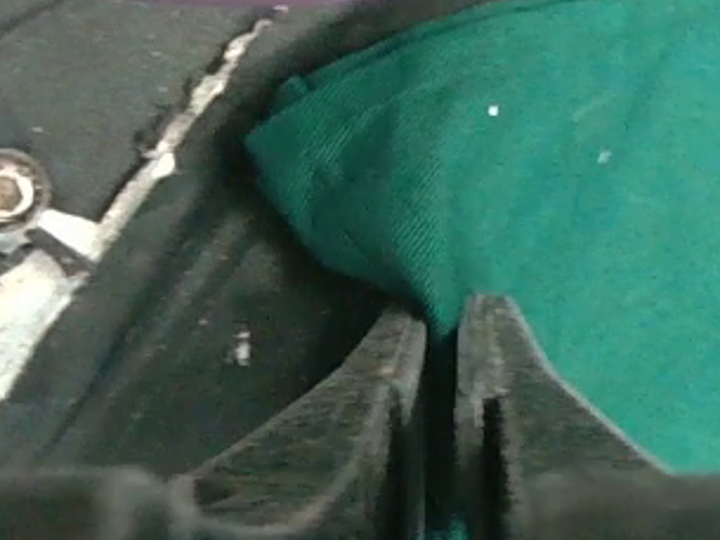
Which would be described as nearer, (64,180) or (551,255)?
(64,180)

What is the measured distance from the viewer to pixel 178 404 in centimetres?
14.6

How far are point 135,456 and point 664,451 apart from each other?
10.6 centimetres

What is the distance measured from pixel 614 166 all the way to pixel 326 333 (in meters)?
0.064

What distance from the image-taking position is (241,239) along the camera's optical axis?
0.147 meters

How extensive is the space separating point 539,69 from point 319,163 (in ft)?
0.155

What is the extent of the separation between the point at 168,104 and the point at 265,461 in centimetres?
7.2

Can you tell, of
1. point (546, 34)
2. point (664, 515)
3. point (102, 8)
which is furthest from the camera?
point (546, 34)

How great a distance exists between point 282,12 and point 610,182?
70 mm

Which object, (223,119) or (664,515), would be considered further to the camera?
(223,119)

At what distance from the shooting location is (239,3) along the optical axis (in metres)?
0.083

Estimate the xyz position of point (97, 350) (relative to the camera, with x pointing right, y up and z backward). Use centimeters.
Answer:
(-3.7, -1.1, -14.0)

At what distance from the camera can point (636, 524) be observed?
3.3 centimetres

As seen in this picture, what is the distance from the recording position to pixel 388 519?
6.5cm

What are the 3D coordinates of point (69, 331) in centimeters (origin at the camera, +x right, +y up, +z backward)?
(-4.0, -0.8, -13.8)

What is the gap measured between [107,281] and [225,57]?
37 millimetres

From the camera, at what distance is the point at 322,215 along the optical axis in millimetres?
144

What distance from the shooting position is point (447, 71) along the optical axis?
153mm

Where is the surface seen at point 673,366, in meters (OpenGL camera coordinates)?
(0.065, -0.020, -0.187)

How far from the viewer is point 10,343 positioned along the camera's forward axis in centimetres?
13.5

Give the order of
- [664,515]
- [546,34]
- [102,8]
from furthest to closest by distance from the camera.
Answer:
[546,34]
[102,8]
[664,515]

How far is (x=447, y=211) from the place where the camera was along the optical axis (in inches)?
6.02

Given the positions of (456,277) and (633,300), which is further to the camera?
(633,300)
